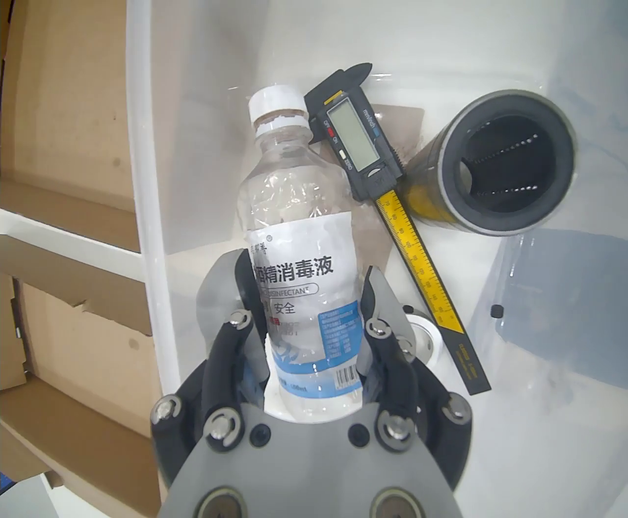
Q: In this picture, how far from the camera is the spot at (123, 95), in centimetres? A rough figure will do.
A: 18cm
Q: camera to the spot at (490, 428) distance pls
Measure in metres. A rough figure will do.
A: 0.17m
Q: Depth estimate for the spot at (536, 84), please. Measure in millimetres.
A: 122mm
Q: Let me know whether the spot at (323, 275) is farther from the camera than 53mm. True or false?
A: true
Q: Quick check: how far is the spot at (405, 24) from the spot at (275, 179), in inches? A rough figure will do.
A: 5in
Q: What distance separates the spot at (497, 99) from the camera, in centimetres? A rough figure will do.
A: 7cm
